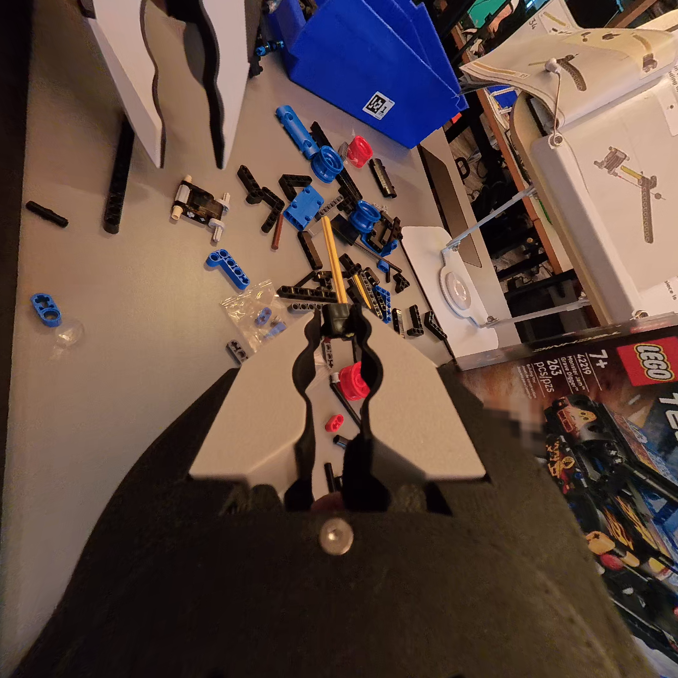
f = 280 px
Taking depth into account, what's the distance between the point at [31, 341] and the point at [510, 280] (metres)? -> 2.64 meters
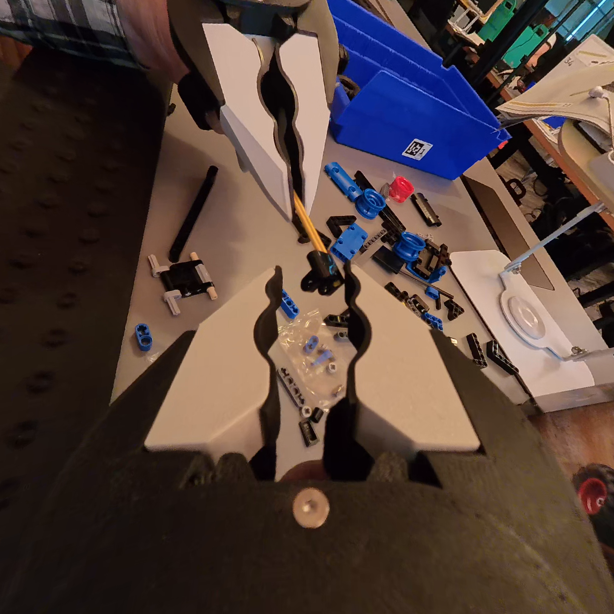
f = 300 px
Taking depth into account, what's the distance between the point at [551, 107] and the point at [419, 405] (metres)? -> 0.43 meters
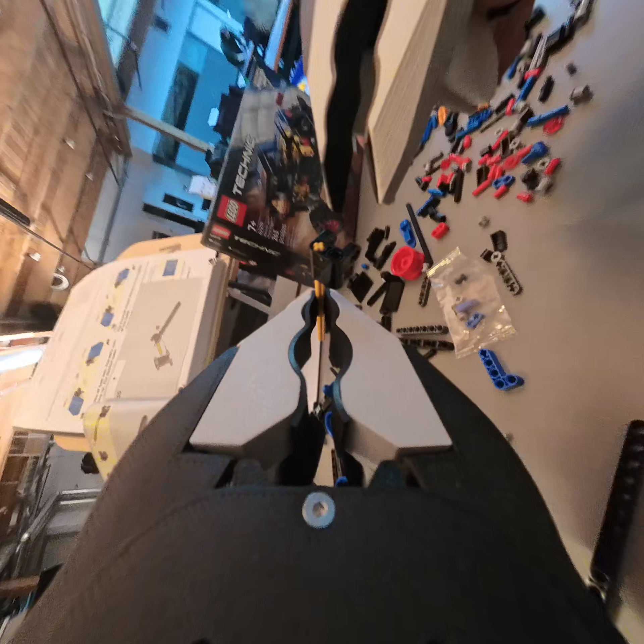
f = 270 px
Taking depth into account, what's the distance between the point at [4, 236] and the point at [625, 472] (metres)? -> 6.36 meters
